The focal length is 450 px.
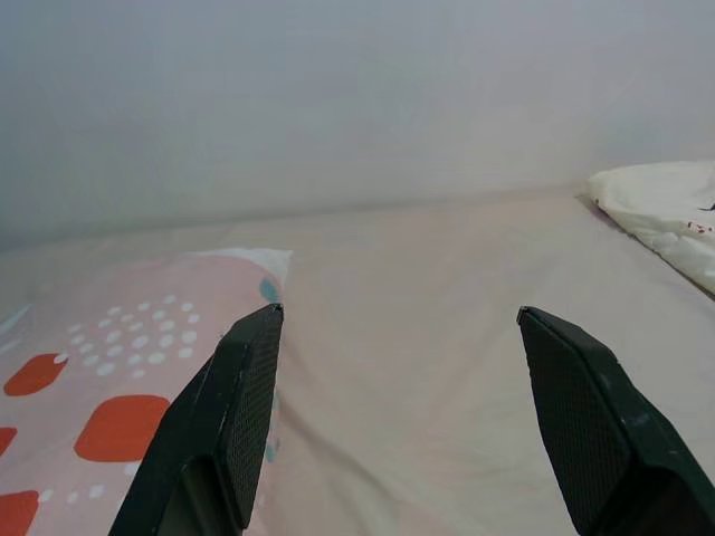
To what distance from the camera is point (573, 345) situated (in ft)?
0.287

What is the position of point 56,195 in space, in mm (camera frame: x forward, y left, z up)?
(846, 568, 125)

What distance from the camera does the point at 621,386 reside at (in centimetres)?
7.6

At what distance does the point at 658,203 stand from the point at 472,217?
0.325 metres

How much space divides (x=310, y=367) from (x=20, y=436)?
12.37 inches

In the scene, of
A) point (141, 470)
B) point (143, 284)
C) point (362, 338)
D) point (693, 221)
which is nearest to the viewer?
point (141, 470)

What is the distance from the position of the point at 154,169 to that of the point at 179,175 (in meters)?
0.044

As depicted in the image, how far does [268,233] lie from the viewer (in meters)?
0.858

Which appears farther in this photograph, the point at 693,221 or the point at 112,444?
the point at 693,221

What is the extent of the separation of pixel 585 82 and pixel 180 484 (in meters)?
0.980

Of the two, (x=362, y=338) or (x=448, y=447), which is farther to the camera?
(x=362, y=338)

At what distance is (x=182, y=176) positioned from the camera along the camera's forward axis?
2.797 feet

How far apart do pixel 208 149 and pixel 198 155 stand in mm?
23

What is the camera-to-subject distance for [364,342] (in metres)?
0.620

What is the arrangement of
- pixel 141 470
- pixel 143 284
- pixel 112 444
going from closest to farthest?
pixel 141 470 < pixel 112 444 < pixel 143 284

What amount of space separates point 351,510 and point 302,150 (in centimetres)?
62.3

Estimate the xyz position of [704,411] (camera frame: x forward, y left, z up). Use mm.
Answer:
(510, -394, -170)

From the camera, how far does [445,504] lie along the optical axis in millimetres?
436

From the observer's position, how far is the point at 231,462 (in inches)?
2.83

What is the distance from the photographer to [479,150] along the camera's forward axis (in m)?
0.890

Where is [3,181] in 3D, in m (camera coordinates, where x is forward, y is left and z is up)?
(0.823, 0.649, 0.149)

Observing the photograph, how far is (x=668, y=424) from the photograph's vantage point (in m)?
0.070

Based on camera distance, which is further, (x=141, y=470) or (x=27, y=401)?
(x=27, y=401)
